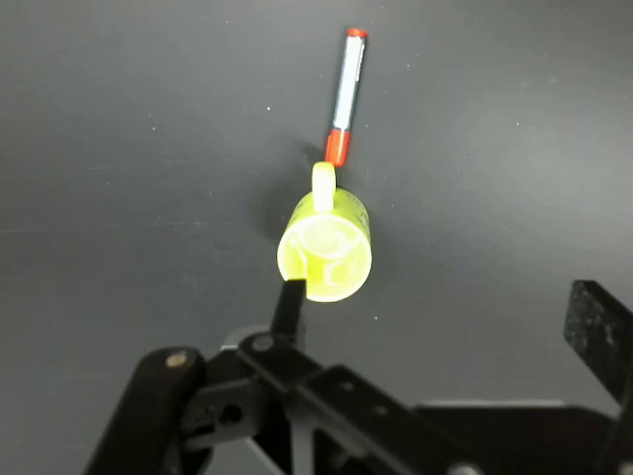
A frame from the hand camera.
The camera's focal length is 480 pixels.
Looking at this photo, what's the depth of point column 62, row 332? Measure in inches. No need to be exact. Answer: ~24 in
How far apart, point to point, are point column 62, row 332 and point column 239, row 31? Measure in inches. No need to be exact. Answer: ~16 in
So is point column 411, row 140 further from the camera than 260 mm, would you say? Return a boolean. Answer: true
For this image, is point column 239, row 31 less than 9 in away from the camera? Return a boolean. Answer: false
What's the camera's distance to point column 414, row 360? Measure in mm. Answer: ~589 mm
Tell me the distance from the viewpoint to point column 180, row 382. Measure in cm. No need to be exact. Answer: ~10 cm
